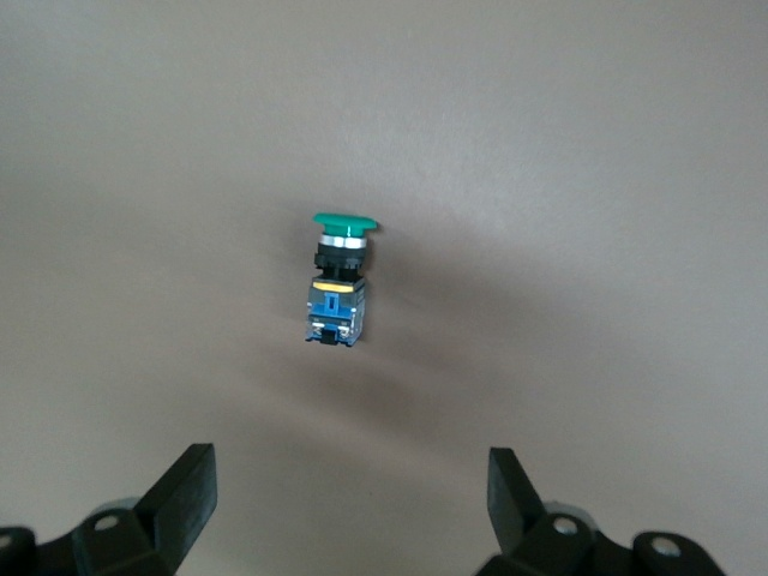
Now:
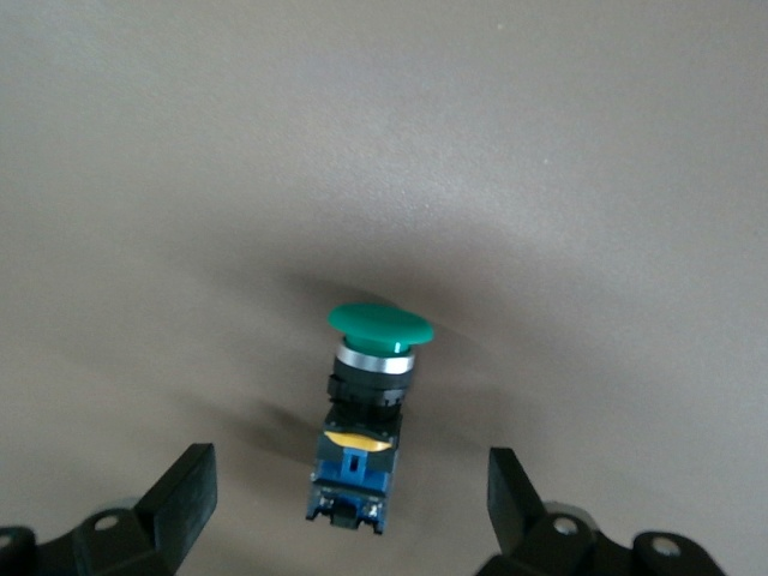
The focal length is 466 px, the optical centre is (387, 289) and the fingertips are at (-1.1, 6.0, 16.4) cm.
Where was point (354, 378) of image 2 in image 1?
[329, 252]
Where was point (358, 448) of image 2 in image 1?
[332, 290]
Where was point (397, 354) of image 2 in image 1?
[353, 236]
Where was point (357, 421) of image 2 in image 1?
[332, 278]
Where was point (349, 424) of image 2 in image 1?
[327, 278]
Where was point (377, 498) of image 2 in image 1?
[346, 323]
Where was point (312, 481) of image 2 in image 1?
[307, 317]
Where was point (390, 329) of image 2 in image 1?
[349, 220]
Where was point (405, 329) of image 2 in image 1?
[358, 221]
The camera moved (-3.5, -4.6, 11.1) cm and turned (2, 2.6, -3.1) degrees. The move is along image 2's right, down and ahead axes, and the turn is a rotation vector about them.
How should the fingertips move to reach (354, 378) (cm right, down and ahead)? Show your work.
Match in image 1: (329, 252)
Lens distortion: small
Without the rotation = (329, 252) rotated by (-2, -2.6, 3.1) degrees = (309, 264)
Parallax in y = 264 − 378 = -114 px
Pixels from centre = 264 − 289 = -25 px
Depth = (focal length × move down − pixels from centre × move ahead) / parallax = (466 × (-4.6) − (-25) × 11.1) / (-114) = (-2143.6 − (-277.5)) / (-114) = -1866.1 / (-114) = 16.4 cm
Right of the camera = (x − centre x) × depth / focal length = (354 − 387) × 16.4 / 466 = -1.2 cm
Down from the camera = (y − centre y) × depth / focal length = (378 − 289) × 16.4 / 466 = 3.1 cm
Offset = (right, down, depth) − fingertips = (-1.2, 3.1, 16.4) − (-1.1, 6.0, 16.4) = (-0.1, -2.9, 0.0) cm
If I closed now, would that point be between the fingertips? no
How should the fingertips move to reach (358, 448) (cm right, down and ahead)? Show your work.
Match in image 1: (332, 290)
Lens distortion: small
Without the rotation = (332, 290) rotated by (-2, -2.6, 3.1) degrees = (310, 303)
Parallax in y = 303 − 448 = -145 px
Pixels from centre = 303 − 289 = 14 px
Depth = (focal length × move down − pixels from centre × move ahead) / parallax = (466 × (-4.6) − 14 × 11.1) / (-145) = (-2143.6 − 155.4) / (-145) = -2299 / (-145) = 15.9 cm
Right of the camera = (x − centre x) × depth / focal length = (358 − 387) × 15.9 / 466 = -1.0 cm
Down from the camera = (y − centre y) × depth / focal length = (448 − 289) × 15.9 / 466 = 5.4 cm
Offset = (right, down, depth) − fingertips = (-1.0, 5.4, 15.9) − (-1.1, 6.0, 16.4) = (0.1, -0.6, -0.5) cm
If I closed now, would that point be between the fingertips? yes
